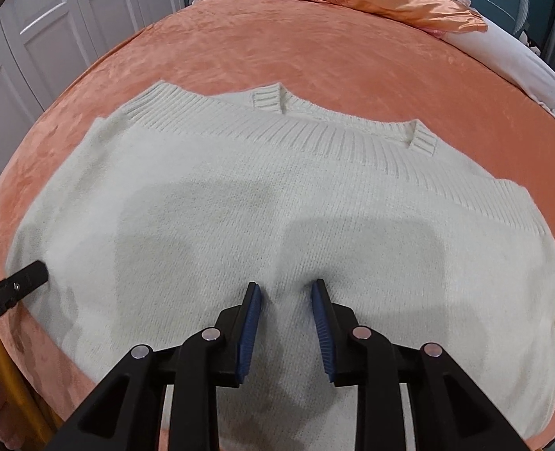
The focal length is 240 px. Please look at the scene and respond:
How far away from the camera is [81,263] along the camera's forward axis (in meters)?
0.121

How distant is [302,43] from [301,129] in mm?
275

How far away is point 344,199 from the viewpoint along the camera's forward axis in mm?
137

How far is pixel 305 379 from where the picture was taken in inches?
3.71

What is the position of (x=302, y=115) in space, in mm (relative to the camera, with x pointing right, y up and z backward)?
(23, 102, -206)

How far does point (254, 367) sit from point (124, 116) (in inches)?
8.94

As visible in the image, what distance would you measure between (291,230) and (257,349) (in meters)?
0.064

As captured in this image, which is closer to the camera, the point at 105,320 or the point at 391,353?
the point at 391,353

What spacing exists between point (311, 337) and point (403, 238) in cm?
7.6

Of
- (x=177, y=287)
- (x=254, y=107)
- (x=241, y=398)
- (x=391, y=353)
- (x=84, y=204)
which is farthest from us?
(x=254, y=107)

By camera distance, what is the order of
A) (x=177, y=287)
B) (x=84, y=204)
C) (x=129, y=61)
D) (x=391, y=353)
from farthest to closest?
(x=129, y=61) > (x=84, y=204) > (x=177, y=287) > (x=391, y=353)

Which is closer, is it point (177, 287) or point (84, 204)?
point (177, 287)

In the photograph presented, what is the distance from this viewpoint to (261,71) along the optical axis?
26.5 cm

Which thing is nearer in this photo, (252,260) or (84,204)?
(252,260)

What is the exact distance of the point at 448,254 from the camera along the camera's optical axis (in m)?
0.121

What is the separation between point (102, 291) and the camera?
0.370 ft

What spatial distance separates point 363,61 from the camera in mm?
289

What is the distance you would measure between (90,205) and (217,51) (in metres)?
0.316

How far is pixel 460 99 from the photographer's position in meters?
0.258

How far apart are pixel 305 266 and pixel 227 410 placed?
8.3cm

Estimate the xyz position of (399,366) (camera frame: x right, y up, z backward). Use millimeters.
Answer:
(40, -47, -62)

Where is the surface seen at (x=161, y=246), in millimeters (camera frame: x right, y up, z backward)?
(-67, -12, -126)

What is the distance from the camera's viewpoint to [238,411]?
8.7cm
